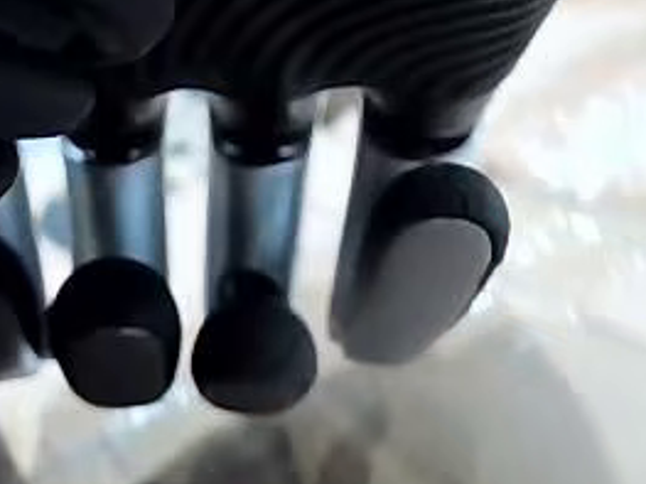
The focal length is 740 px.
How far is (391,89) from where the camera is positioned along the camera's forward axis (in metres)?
0.09

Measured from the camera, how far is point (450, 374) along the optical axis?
146 mm

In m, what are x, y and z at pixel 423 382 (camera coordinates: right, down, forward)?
(0.019, 0.027, 0.146)

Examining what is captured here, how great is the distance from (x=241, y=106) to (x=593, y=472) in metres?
0.08

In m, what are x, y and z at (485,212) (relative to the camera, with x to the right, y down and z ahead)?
(0.019, -0.003, 0.100)

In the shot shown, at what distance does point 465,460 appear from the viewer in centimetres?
13.2

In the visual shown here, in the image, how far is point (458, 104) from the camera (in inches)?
3.73

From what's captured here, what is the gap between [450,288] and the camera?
0.10 m

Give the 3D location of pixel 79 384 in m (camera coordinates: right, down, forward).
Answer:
(-0.036, 0.021, 0.105)

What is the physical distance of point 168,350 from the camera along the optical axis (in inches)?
4.19

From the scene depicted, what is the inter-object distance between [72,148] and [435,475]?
3.20 inches

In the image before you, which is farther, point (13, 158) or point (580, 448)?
point (580, 448)

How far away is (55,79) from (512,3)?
4.3cm

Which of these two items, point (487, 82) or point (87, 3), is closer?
point (87, 3)

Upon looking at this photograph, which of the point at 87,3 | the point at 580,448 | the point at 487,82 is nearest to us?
the point at 87,3

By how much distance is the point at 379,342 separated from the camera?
11.2cm

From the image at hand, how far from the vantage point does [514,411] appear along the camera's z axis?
138mm

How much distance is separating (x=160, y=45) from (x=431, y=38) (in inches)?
1.04

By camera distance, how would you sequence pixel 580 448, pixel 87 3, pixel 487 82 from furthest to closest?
pixel 580 448
pixel 487 82
pixel 87 3

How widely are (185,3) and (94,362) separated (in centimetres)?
5.3

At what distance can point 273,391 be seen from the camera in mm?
109

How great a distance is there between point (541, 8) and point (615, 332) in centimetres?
8.2
